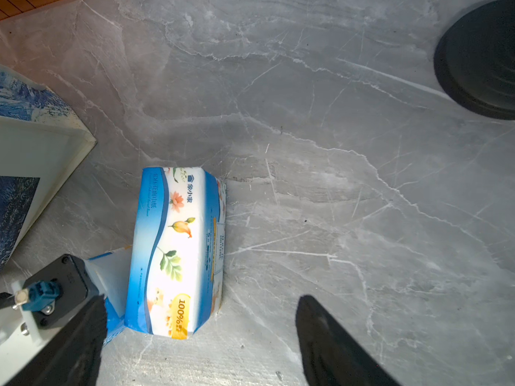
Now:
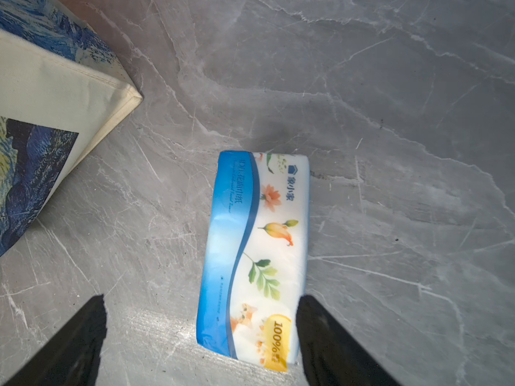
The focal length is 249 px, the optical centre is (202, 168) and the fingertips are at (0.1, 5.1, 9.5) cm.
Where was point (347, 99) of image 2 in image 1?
[254, 115]
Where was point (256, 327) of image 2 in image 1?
[166, 305]
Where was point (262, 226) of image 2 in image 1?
[171, 224]
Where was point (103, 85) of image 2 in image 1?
[58, 135]
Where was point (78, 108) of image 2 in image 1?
[37, 157]
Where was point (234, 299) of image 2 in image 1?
[150, 285]
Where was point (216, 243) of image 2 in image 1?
[138, 243]
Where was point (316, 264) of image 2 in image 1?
[247, 254]
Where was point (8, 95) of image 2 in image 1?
out of view
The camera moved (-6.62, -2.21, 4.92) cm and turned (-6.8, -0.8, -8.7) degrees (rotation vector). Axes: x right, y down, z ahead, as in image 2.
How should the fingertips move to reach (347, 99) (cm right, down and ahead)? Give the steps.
Match in image 1: (254, 115)
Lens distortion: small
Without the rotation = (254, 115) rotated by (6.8, 0.8, 8.7) degrees = (269, 92)
Disparity in x = 269 − 347 = -78 px
Pixels from centre = 269 − 202 = 67 px
Depth = (focal length × move right − pixels from centre × move ahead) / disparity = (249 × (-6.62) − 67 × 4.92) / (-78) = (-1648.38 − 329.64) / (-78) = -1978.02 / (-78) = 25.4 cm
Right of the camera ≈ 14.8 cm
Down from the camera ≈ -6.5 cm
Offset = (right, down, depth) − fingertips = (14.8, -6.5, 25.4) − (0.1, 5.1, 9.5) = (14.7, -11.6, 15.9) cm
Between the fingers? no
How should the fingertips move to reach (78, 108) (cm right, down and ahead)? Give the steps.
Match in image 1: (37, 157)
Lens distortion: small
Without the rotation = (37, 157) rotated by (6.8, 0.8, 8.7) degrees = (45, 102)
Disparity in x = 45 − 78 = -33 px
Pixels from centre = 45 − 202 = -157 px
Depth = (focal length × move right − pixels from centre × move ahead) / disparity = (249 × (-6.62) − (-157) × 4.92) / (-33) = (-1648.38 − (-772.44)) / (-33) = -875.94 / (-33) = 26.5 cm
Right of the camera ≈ -13.2 cm
Down from the camera ≈ -6.0 cm
Offset = (right, down, depth) − fingertips = (-13.2, -6.0, 26.5) − (0.1, 5.1, 9.5) = (-13.3, -11.1, 17.0) cm
Between the fingers? no
